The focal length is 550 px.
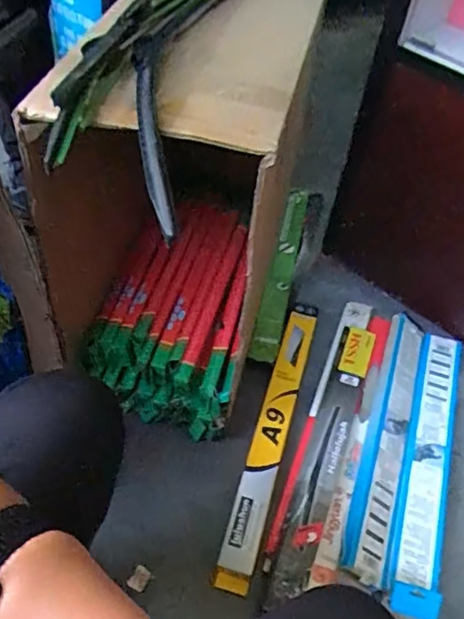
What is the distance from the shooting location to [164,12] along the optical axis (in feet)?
2.675

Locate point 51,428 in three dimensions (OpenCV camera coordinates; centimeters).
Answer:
(-17.2, 11.3, 51.1)

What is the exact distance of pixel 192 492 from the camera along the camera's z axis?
0.877m

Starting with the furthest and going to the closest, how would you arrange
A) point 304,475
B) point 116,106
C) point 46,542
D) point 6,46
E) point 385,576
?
1. point 6,46
2. point 304,475
3. point 385,576
4. point 116,106
5. point 46,542

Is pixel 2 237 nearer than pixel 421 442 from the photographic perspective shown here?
Yes

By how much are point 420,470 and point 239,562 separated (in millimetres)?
336

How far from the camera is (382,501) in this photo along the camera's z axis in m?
0.842

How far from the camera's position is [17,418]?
503 mm

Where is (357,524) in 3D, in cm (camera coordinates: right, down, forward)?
(18.9, 32.3, 81.0)

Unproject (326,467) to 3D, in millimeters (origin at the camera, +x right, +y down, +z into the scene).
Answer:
(150, 250, 862)

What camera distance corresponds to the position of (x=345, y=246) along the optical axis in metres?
1.220

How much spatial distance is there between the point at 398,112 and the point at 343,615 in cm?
90.4

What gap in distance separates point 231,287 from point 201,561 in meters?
0.474

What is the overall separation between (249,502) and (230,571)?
0.105 m

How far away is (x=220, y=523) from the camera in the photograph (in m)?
0.823

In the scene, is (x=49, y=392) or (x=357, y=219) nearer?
(x=49, y=392)

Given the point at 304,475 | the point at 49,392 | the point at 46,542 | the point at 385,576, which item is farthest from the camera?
the point at 304,475

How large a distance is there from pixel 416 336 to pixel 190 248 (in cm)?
46.9

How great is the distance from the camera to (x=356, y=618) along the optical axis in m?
0.415

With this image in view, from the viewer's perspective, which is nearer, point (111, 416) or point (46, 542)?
point (46, 542)

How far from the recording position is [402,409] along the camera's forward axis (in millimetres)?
954

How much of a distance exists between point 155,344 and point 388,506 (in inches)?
17.67

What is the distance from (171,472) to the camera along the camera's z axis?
903 millimetres
